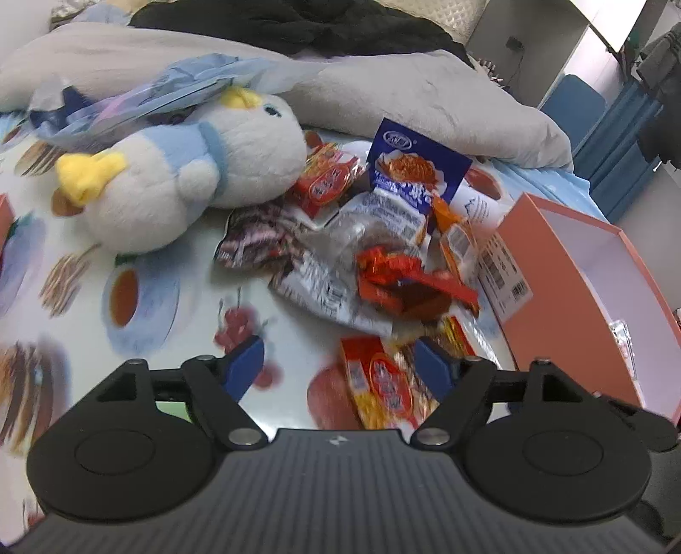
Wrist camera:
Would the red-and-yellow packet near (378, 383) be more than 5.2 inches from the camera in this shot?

yes

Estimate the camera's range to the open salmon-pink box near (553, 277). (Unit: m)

0.261

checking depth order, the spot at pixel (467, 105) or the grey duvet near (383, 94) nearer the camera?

grey duvet near (383, 94)

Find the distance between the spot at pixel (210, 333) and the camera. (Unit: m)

0.229

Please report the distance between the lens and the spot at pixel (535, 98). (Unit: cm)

153.7

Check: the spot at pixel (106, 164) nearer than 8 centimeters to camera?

no

